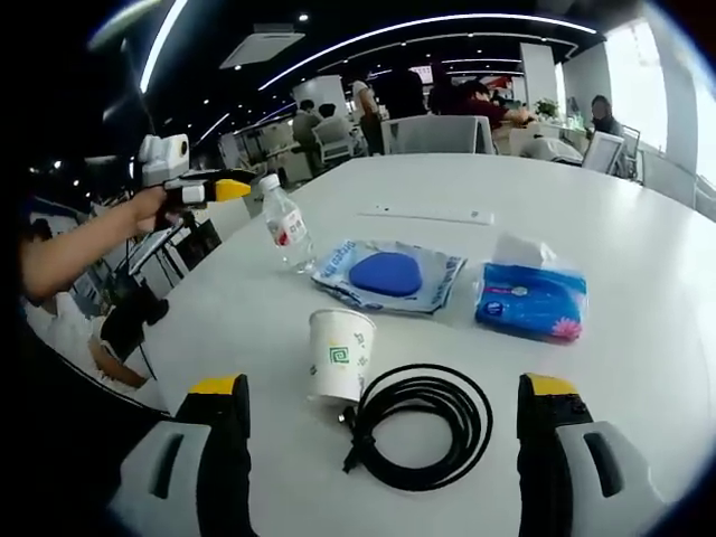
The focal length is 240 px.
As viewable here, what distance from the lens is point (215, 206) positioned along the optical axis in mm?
1721

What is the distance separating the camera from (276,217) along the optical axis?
0.355 meters

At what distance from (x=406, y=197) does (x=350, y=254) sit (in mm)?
272

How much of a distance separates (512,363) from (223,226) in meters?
2.300

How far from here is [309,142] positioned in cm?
311.4

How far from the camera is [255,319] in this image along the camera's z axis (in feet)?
1.141

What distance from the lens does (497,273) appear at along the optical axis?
0.255m

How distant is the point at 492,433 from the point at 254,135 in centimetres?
607.6

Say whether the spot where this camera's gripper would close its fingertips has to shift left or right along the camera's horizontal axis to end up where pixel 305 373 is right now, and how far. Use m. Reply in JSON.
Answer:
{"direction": "left", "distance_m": 0.096}

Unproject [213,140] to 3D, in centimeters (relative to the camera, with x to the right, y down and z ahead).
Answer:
(-372.9, -302.5, 380.3)

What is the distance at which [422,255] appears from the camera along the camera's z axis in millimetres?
355

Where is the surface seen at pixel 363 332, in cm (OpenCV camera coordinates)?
(-1.3, 5.9, 22.7)

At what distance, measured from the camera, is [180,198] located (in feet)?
0.705

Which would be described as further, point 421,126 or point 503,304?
point 421,126

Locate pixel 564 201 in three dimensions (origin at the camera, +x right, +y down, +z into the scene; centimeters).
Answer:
(46.8, -17.7, 43.4)

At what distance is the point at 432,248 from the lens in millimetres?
393

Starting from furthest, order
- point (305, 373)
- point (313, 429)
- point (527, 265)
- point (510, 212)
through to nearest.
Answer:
point (510, 212) → point (305, 373) → point (527, 265) → point (313, 429)

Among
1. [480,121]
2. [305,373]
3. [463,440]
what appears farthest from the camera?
[480,121]

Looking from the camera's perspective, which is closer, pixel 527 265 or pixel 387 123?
pixel 527 265

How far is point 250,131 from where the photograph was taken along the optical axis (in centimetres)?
420.5

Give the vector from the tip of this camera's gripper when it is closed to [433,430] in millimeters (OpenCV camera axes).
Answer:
(41, 90, 52)

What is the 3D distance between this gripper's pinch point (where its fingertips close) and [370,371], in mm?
129

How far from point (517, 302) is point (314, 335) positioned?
0.222 m

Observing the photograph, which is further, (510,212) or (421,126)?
(421,126)

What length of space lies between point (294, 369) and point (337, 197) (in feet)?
1.853

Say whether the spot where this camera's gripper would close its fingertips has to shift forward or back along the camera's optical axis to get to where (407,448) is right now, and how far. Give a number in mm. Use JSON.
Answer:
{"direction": "forward", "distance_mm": 44}

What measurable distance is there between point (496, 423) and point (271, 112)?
6088mm
